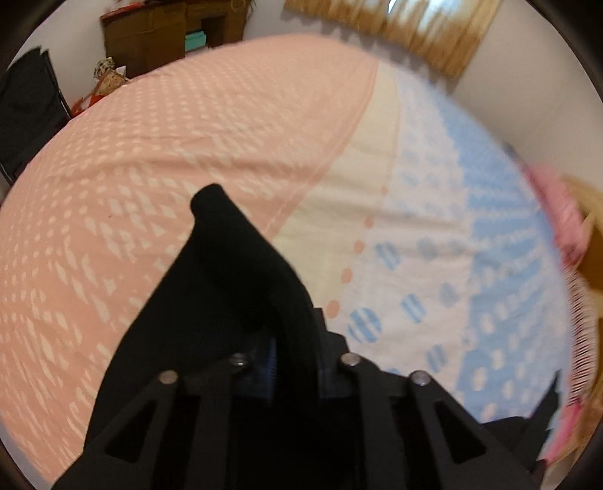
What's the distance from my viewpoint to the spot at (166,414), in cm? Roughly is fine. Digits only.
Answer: 5
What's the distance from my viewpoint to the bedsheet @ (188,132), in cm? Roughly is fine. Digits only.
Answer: 18
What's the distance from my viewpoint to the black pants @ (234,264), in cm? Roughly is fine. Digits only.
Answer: 12
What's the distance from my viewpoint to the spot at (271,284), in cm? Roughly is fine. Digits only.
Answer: 11
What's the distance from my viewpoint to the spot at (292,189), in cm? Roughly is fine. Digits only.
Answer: 18
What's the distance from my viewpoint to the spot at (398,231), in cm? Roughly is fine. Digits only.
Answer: 20
